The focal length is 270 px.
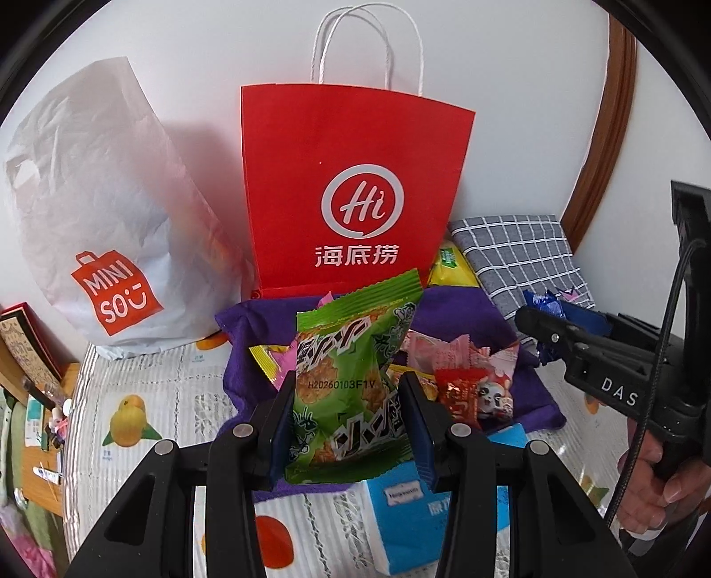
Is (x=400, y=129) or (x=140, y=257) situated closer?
(x=140, y=257)

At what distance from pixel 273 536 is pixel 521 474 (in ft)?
0.698

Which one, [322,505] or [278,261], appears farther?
[278,261]

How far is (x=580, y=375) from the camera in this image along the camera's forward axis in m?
0.090

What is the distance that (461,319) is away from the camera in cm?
35.4

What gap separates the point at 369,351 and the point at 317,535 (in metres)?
0.199

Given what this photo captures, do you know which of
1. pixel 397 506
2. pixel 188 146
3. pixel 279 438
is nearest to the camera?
pixel 279 438

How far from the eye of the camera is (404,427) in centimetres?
9.9

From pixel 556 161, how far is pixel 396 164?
0.446m

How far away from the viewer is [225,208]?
31.8 cm

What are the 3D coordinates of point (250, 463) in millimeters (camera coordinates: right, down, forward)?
(-28, 44, 64)

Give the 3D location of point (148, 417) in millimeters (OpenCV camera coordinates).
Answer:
(-218, 118, 219)

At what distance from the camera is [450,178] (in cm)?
25.8

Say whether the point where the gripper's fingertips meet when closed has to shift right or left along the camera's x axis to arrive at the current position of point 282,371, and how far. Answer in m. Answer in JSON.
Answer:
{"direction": "left", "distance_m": 0.062}

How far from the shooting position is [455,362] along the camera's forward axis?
0.912ft

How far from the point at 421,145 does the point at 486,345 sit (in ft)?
0.840

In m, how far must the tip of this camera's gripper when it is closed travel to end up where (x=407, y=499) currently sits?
0.109

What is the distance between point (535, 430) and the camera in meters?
0.247

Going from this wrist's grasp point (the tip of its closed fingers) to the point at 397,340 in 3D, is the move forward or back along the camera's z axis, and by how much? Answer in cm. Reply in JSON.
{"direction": "back", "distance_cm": 3.5}

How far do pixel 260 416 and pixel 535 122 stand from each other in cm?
56.7

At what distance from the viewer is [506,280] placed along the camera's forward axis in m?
0.374

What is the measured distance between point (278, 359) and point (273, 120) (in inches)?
8.43

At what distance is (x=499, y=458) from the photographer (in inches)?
2.51

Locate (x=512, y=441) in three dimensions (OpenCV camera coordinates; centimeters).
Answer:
(14.3, 11.6, 18.7)

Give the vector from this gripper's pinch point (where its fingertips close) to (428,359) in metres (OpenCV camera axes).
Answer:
(0.087, 0.021, 0.157)

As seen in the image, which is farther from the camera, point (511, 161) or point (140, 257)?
point (511, 161)

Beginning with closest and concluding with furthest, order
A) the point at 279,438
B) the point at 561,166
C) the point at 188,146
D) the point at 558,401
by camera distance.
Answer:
the point at 279,438 → the point at 188,146 → the point at 558,401 → the point at 561,166
